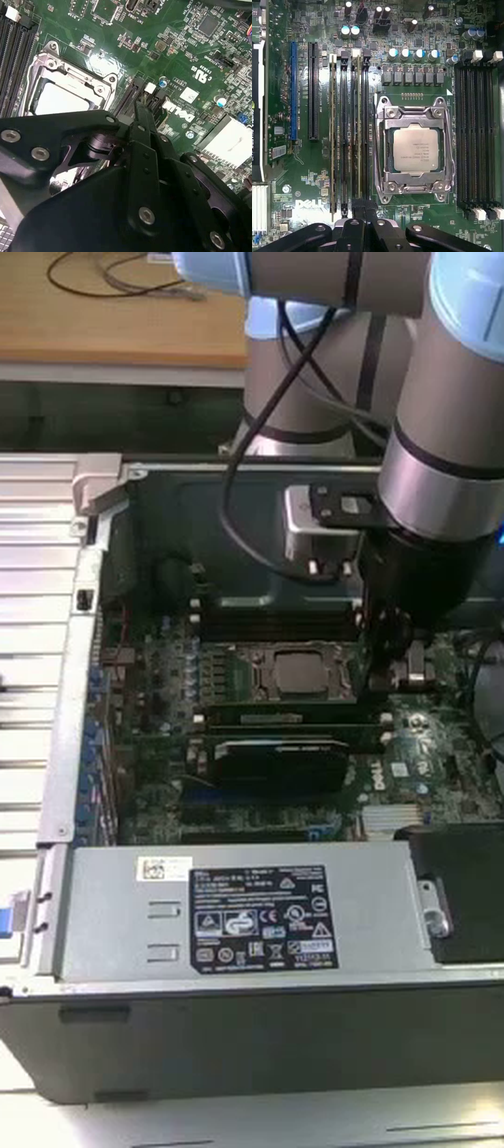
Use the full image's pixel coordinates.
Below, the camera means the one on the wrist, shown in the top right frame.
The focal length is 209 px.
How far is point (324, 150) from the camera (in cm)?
19.7
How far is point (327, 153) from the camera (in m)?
0.197
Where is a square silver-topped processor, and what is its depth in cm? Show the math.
Location: (414, 149)
Edge pixels: (415, 124), (415, 175)
Size in pixels = 175 - 124 = 51 px
True size ≈ 4.8 cm
Depth = focal length · true size / size in pixels = 209 · 4.8 / 51 = 19.7 cm
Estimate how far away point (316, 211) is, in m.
0.195
